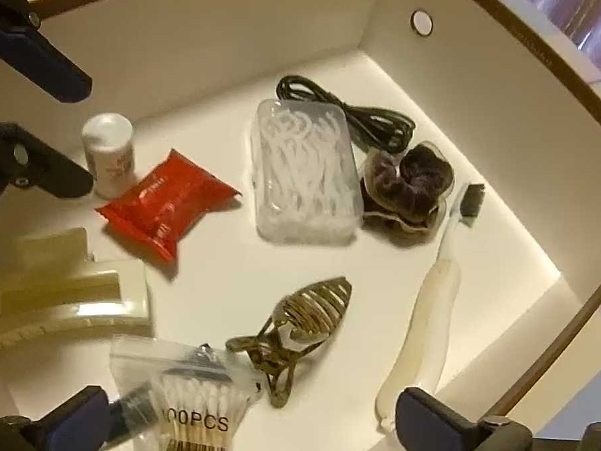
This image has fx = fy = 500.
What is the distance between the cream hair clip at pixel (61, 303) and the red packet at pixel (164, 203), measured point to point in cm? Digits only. 7.5
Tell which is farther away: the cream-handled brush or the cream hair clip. cream-handled brush
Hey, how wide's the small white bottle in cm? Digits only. 2.5
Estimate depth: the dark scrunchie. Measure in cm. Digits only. 26.8
